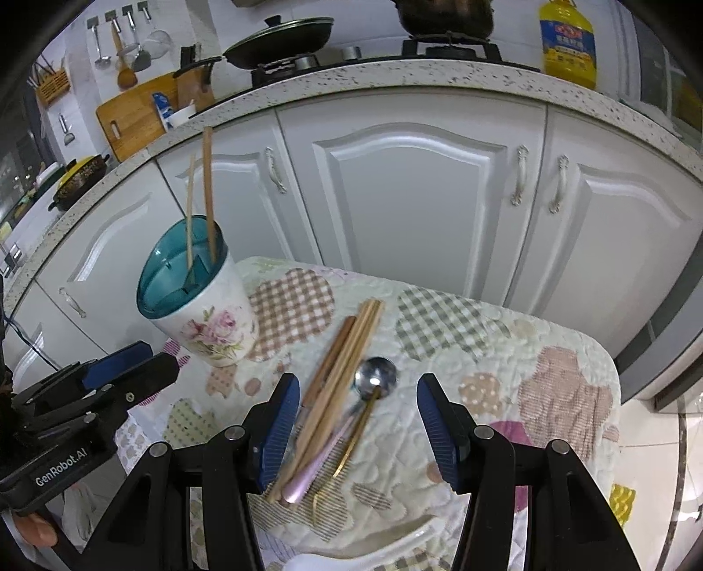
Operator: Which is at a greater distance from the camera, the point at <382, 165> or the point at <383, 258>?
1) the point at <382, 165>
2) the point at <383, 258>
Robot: 2
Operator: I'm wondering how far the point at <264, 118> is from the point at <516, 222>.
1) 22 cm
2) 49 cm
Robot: 2
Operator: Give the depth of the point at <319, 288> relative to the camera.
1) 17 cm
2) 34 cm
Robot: 2
